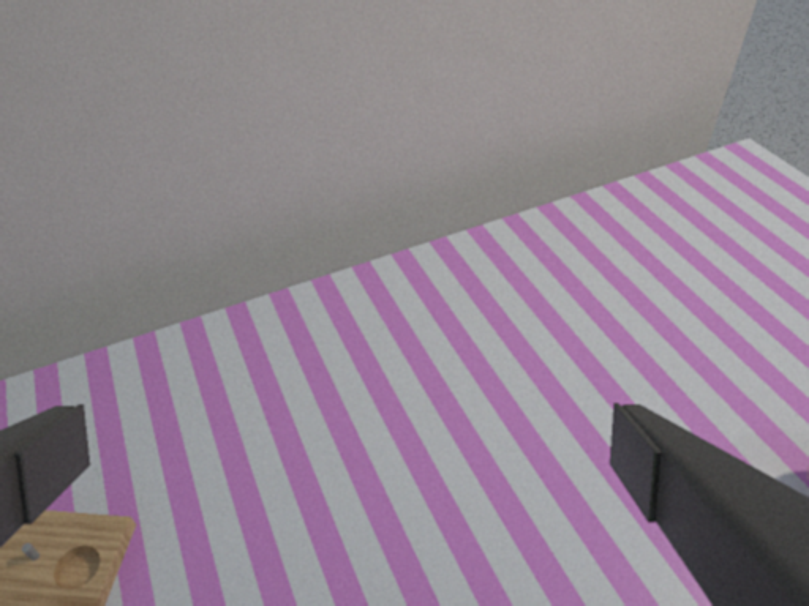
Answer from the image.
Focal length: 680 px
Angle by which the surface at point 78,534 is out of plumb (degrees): 90
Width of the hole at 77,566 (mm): 31
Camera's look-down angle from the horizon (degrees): 46
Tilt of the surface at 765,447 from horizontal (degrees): 0
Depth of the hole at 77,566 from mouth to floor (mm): 11
